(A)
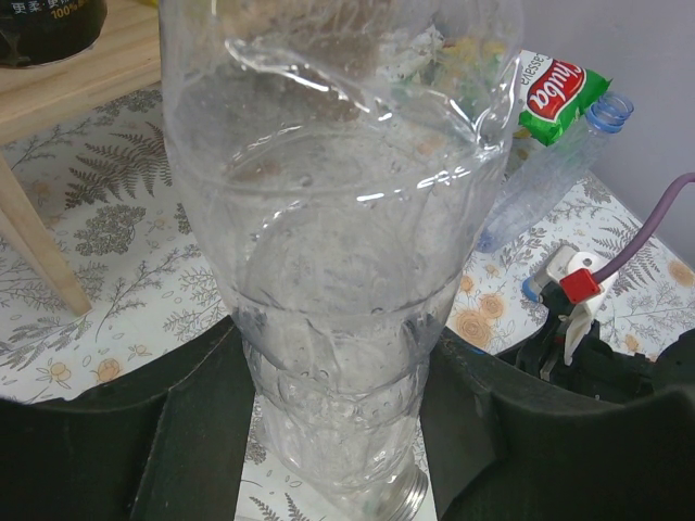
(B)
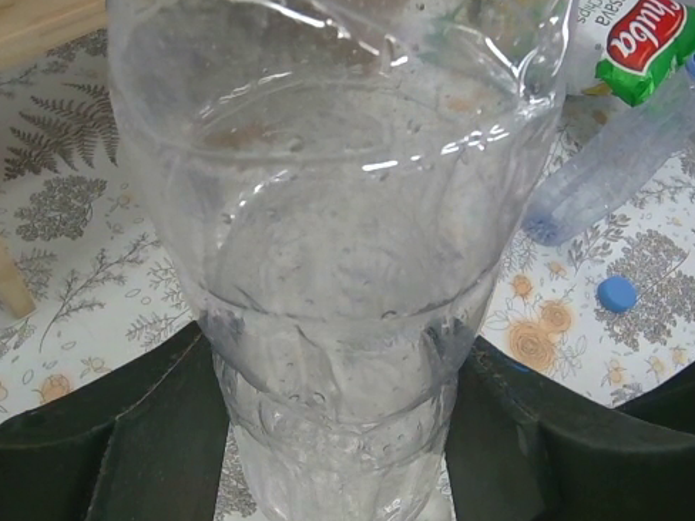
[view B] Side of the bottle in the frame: right.
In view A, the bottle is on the right.
